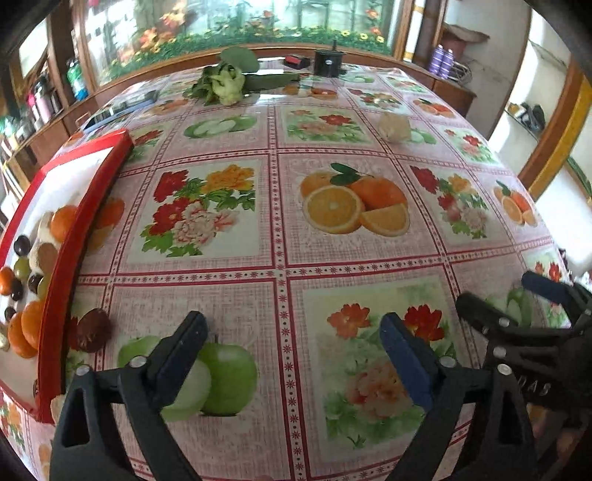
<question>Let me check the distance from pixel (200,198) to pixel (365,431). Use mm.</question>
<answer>Pixel (200,198) and pixel (365,431) are 188mm apart.</answer>
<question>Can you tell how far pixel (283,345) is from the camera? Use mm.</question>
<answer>Judging by eye, pixel (283,345) is 111mm from the camera.</answer>
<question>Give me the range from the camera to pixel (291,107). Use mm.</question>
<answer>Judging by eye, pixel (291,107) is 257mm from the camera.</answer>
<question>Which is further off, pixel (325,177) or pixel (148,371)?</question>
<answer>Between pixel (325,177) and pixel (148,371), the object deeper in the scene is pixel (325,177).</answer>
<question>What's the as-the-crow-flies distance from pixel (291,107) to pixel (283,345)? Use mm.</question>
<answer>Pixel (291,107) and pixel (283,345) are 277mm apart.</answer>
